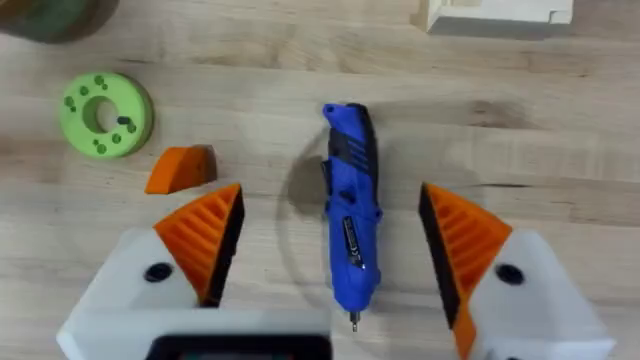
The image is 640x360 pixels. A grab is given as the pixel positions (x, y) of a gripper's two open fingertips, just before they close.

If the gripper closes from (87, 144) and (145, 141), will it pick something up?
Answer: No

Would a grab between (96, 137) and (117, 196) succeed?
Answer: No

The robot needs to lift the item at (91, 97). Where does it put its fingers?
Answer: [[106, 166], [110, 119]]

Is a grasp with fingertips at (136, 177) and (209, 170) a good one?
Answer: Yes

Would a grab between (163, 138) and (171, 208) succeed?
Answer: Yes

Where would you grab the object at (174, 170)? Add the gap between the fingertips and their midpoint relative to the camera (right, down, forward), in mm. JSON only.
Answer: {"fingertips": [[171, 142], [172, 203]], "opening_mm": 56, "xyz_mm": [-137, -1, 329]}

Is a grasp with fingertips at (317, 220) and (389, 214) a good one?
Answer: Yes

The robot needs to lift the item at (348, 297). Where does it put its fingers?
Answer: [[314, 207], [390, 201]]

